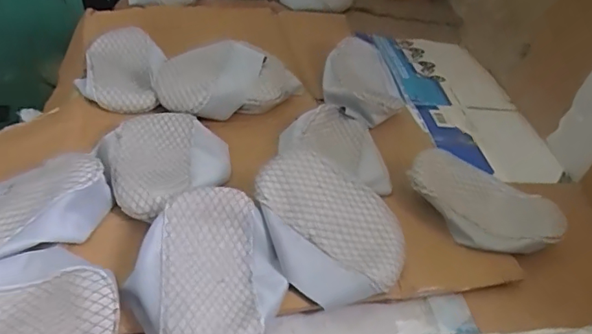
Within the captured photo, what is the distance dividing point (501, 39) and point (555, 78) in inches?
8.06

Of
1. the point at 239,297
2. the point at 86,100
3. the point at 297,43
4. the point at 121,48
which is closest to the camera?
the point at 239,297

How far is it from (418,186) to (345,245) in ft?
0.728

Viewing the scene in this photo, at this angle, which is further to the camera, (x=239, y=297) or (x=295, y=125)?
(x=295, y=125)

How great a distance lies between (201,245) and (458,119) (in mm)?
808

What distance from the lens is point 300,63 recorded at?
5.902 feet

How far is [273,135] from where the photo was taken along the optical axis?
1253 mm

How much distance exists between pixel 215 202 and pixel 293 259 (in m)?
0.163

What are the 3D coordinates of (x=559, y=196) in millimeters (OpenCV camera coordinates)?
(620, 69, 1187)

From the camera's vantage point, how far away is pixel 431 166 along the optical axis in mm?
1031

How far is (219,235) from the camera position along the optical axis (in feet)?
2.769

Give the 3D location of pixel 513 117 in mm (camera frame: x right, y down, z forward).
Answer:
(617, -139, 1426)

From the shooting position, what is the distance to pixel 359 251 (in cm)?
85.5

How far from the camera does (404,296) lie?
0.866 metres

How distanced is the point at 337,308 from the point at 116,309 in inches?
13.46

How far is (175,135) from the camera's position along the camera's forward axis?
1.033 m

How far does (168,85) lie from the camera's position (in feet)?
3.919

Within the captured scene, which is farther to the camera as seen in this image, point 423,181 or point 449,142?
point 449,142

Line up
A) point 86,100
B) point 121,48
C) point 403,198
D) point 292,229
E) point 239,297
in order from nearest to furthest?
point 239,297 < point 292,229 < point 403,198 < point 86,100 < point 121,48

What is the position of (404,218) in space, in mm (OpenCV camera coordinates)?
(210, 99, 979)

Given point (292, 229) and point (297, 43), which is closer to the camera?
point (292, 229)

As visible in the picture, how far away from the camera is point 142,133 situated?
1020mm

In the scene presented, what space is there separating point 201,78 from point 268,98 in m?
0.184
